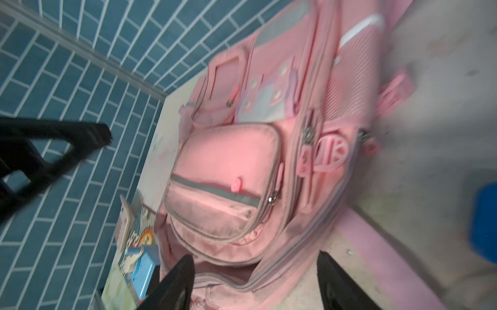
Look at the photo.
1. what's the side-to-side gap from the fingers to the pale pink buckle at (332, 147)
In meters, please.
0.076 meters right
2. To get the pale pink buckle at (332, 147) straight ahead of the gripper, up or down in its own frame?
up
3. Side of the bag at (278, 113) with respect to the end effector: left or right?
right
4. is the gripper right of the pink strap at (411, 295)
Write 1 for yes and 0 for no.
0
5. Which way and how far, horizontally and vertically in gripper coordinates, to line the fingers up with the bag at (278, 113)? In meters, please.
0.035 meters right, 0.040 meters up
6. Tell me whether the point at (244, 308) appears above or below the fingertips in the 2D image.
below
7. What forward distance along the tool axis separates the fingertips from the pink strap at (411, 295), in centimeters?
1.4 centimeters
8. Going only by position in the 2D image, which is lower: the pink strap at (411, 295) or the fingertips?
the pink strap at (411, 295)
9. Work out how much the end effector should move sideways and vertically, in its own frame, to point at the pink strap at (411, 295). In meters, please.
0.124 meters right, 0.059 meters down
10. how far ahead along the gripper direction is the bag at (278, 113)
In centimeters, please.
15.7 centimeters
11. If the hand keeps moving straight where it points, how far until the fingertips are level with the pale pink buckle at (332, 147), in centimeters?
8.9 centimeters
